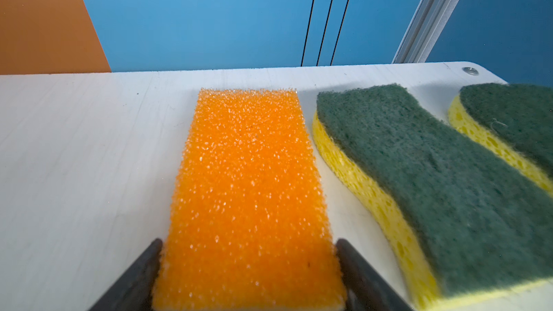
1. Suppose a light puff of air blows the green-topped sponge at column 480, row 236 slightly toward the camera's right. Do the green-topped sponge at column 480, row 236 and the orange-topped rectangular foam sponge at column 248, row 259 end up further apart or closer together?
Further apart.
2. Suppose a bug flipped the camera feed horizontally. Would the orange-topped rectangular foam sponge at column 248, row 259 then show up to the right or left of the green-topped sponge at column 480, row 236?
Right.
